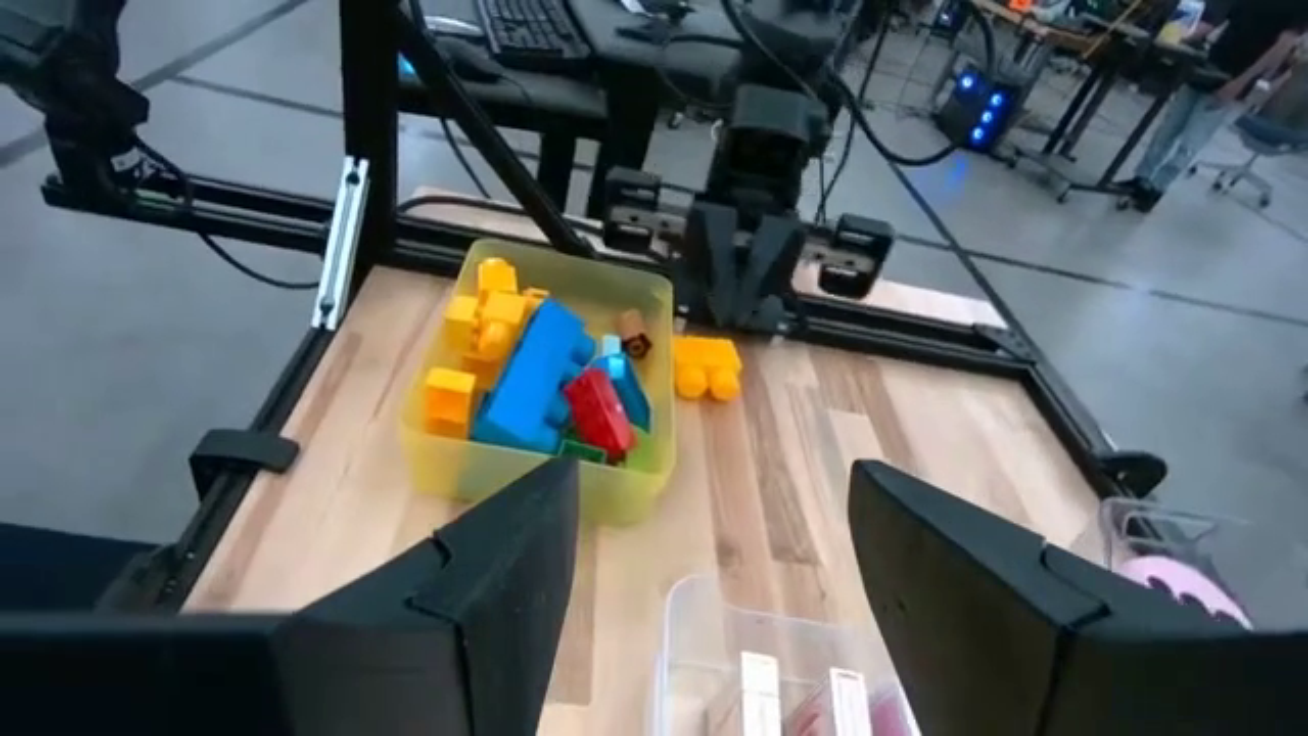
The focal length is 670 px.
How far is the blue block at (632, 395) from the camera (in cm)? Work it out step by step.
Actual size ≈ 6.2 cm
Edges: (609, 354), (649, 423)
Size in the image = sqrt((649 - 609)^2 + (423 - 354)^2) = 80 px
Depth = focal length * actual size / size in the image = 670 * 6.2 / 80 = 51.9 cm
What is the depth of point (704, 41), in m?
1.042
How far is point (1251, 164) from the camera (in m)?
5.297
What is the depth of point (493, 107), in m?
0.943
